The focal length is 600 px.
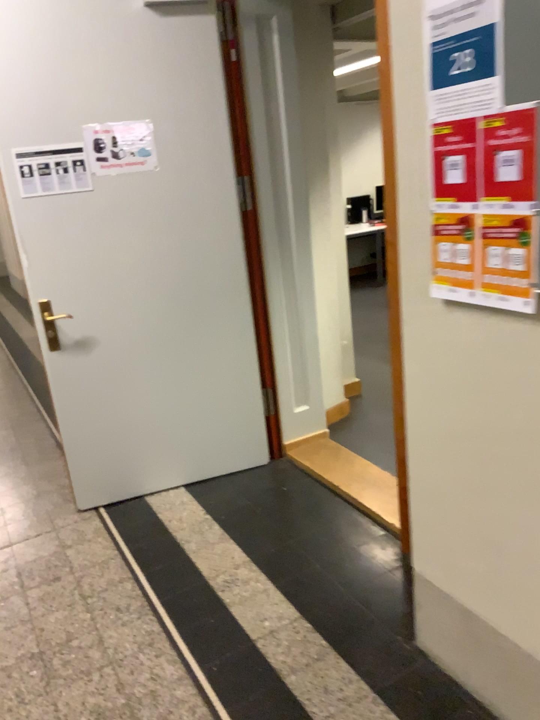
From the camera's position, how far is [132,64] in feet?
8.55

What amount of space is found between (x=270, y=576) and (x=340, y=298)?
194 centimetres

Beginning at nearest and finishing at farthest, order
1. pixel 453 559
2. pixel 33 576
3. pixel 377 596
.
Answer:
1. pixel 453 559
2. pixel 377 596
3. pixel 33 576

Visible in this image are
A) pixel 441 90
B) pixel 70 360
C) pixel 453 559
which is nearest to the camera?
pixel 441 90

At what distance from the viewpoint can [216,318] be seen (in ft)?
9.91

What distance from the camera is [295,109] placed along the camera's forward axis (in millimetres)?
3055

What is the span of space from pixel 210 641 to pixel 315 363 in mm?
1746

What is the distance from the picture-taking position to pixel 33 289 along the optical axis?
2725 millimetres

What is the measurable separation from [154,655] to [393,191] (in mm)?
1696

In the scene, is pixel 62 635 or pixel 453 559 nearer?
pixel 453 559

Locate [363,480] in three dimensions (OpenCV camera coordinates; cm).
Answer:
(46, 64, 297)

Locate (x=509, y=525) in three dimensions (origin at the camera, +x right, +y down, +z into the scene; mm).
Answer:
(586, 424, 1468)

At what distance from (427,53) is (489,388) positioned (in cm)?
77

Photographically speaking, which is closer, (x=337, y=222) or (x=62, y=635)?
(x=62, y=635)

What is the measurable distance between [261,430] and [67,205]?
1498 mm

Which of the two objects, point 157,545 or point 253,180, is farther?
point 253,180

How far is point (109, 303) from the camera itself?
9.30ft

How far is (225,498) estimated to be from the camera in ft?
9.83

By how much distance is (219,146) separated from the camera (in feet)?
9.27

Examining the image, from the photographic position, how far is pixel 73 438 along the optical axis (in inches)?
115

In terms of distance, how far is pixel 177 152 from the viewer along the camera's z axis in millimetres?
2750

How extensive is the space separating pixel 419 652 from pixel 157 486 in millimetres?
1634

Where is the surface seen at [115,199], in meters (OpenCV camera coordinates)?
(-0.69, -0.69, 2.72)
